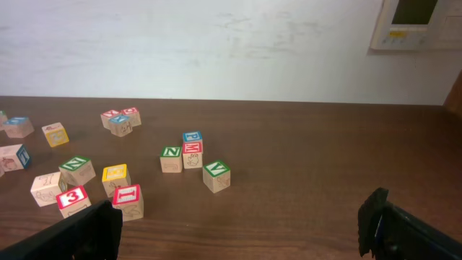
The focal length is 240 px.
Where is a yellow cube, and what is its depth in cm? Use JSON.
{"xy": [55, 133], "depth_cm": 42.4}
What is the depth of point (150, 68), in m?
0.590
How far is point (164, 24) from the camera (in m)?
0.537
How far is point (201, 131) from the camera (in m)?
0.486
